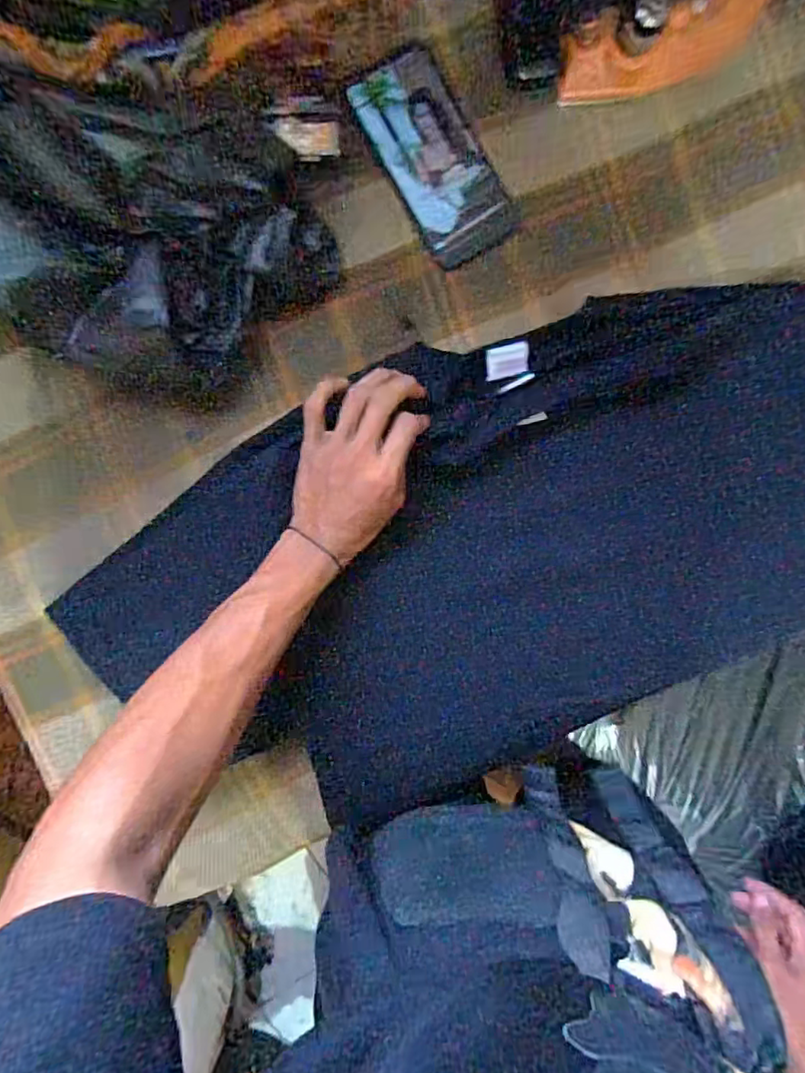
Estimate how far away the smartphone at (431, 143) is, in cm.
51.2
